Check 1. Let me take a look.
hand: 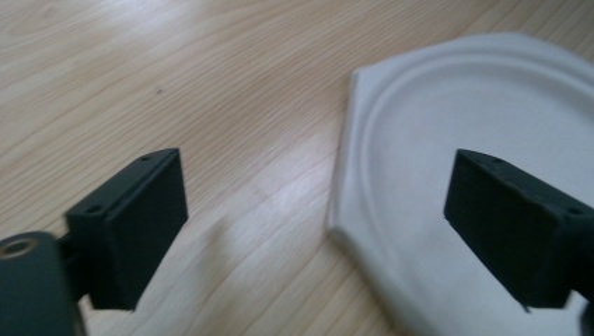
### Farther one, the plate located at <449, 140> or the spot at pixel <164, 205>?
The plate located at <449, 140>.

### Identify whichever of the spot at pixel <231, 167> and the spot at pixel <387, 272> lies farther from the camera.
The spot at pixel <231, 167>.

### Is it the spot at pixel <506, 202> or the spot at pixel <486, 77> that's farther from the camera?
The spot at pixel <486, 77>.

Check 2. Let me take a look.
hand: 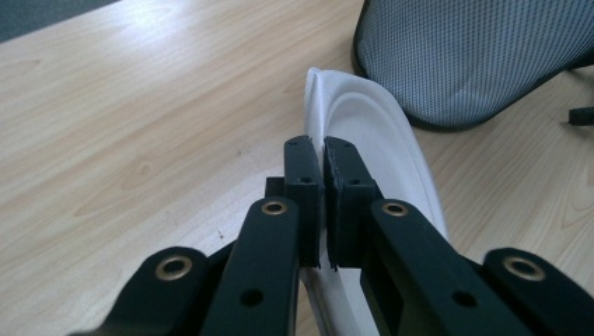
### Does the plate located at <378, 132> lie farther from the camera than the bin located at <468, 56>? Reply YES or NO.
NO.

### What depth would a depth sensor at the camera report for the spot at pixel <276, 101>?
31.9 centimeters.

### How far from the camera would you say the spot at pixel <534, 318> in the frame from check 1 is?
11.7 centimeters.

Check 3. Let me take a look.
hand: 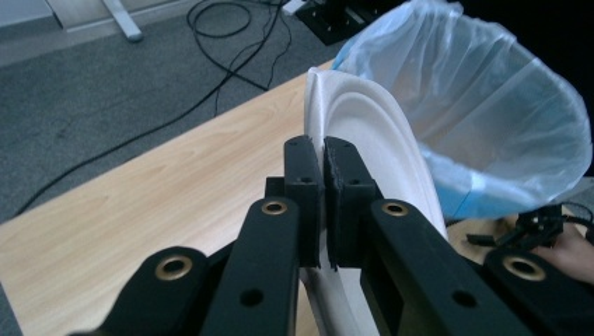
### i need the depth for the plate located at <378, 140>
19.4 centimeters.

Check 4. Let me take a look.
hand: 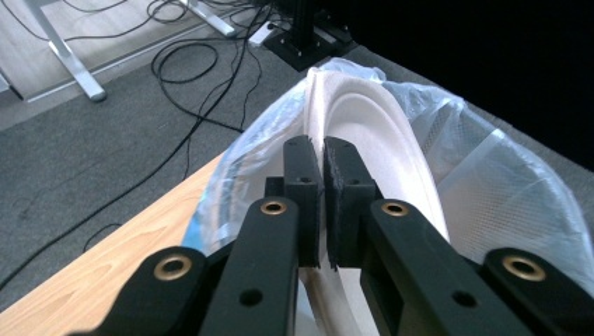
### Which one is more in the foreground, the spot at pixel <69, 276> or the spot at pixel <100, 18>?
The spot at pixel <69, 276>.

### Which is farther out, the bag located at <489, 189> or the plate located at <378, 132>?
The bag.

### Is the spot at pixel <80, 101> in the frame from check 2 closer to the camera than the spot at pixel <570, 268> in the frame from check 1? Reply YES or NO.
NO.

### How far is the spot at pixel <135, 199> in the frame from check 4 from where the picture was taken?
114.3 centimeters.

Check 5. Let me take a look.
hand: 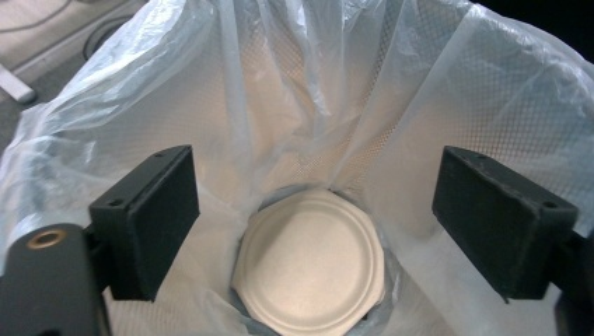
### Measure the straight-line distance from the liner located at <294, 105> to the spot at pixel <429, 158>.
10.6 centimeters.

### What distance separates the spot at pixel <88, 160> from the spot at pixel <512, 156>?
20.7 centimeters.

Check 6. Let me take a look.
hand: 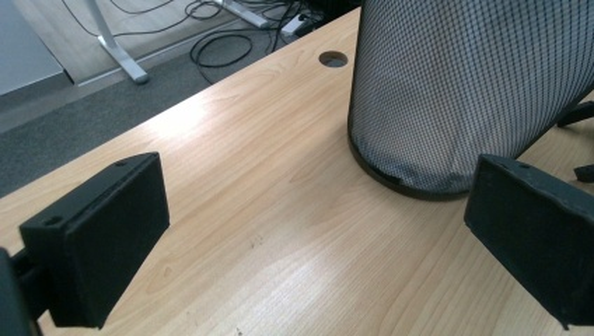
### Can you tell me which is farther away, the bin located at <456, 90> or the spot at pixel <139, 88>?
The spot at pixel <139, 88>.

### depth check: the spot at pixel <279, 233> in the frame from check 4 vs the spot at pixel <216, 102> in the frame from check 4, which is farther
The spot at pixel <216, 102> in the frame from check 4.

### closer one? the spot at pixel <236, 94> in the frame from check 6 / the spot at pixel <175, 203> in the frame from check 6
The spot at pixel <175, 203> in the frame from check 6.

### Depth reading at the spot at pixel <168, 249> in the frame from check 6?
30.4 centimeters.

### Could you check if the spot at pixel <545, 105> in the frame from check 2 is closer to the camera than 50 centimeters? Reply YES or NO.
YES.

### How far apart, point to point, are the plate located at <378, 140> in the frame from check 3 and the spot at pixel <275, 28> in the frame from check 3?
164.3 centimeters.

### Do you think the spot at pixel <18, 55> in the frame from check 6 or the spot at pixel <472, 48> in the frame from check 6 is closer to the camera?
The spot at pixel <472, 48> in the frame from check 6.

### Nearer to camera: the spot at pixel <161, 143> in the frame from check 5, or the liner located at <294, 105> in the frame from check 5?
The spot at pixel <161, 143> in the frame from check 5.

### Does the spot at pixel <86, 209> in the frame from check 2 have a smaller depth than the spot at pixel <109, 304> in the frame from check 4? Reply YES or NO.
YES.

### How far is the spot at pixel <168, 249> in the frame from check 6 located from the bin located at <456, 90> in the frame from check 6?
29.9 centimeters.

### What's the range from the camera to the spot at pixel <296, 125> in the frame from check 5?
24.4 centimeters.

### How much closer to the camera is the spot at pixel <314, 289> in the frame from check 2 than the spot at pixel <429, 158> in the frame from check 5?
12.6 centimeters.

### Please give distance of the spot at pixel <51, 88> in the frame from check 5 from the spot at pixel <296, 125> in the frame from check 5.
148.0 centimeters.

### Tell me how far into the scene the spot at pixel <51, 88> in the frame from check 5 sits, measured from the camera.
126.4 centimeters.

